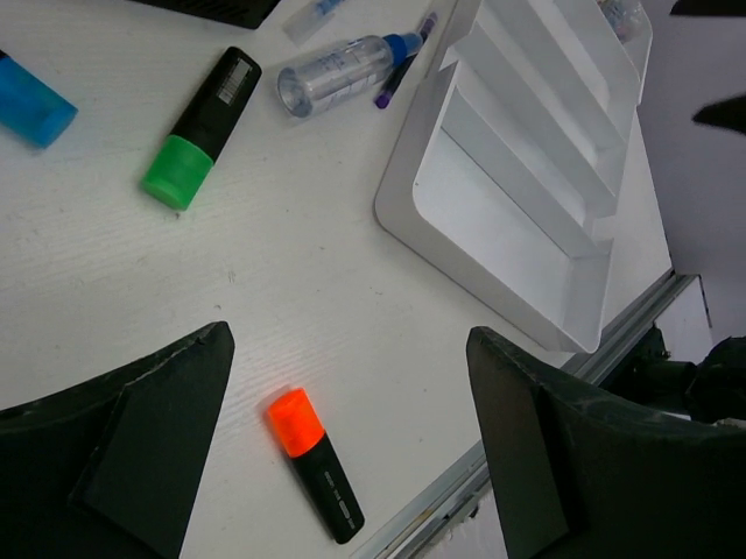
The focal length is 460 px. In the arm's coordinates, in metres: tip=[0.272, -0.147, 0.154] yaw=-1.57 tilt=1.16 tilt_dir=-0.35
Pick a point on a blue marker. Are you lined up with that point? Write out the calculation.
Blue marker: at (30, 103)
Going straight down, the gripper lands at: (205, 343)
Offset right in the picture ≈ -0.091 m
Offset up in the picture ≈ 0.104 m
Picture right, in the arm's axes = (cos(yaw), sin(yaw)) = (cos(-1.57), sin(-1.57)) = (0.001, -1.000)
Picture up, in the arm's axes = (-sin(yaw), cos(yaw)) = (1.000, 0.001)
Move = offset right · picture right + offset up · picture up = -0.091 · (0.001, -1.000) + 0.104 · (1.000, 0.001) = (0.104, 0.091) m
Goal = tip + move = (0.272, -0.147) + (0.104, 0.091) = (0.376, -0.056) m
Distance to move = √(0.104² + 0.091²) = 0.138 m
Lined up (within 0.02 m)? 0.138 ≥ 0.02, so no
